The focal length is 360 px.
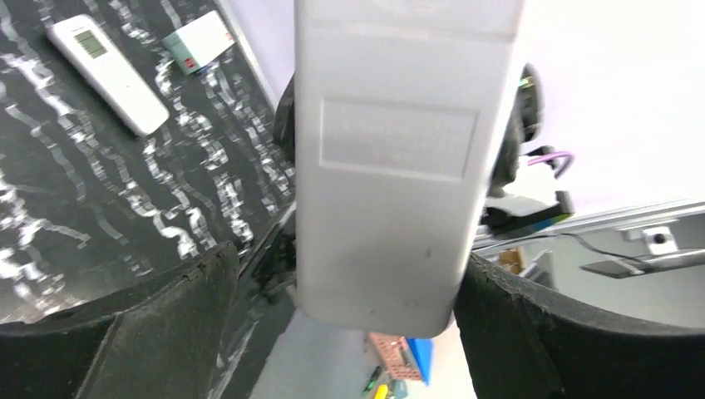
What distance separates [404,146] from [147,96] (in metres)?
0.434

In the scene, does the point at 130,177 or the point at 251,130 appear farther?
the point at 251,130

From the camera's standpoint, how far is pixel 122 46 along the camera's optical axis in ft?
1.431

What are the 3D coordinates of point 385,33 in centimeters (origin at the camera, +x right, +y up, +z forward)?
(0.9, 3.7, 7.8)

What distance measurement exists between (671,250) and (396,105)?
903 millimetres

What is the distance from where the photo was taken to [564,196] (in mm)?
433

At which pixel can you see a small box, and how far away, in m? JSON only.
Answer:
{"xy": [198, 40], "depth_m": 0.522}

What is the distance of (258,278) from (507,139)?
0.506 metres

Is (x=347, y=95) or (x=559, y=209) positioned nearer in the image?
(x=347, y=95)

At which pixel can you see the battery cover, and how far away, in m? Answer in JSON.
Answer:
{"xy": [399, 140], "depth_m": 0.090}

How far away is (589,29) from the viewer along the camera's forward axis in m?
0.596

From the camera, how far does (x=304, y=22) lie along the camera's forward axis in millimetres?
78

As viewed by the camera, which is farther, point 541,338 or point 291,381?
point 291,381

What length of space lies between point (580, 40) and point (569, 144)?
198mm

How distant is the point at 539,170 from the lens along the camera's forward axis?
16.65 inches

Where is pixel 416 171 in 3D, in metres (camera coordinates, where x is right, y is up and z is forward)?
(0.018, 0.008, 0.094)

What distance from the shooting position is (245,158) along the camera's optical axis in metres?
0.607

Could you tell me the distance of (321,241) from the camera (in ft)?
0.349

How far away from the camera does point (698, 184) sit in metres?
0.697
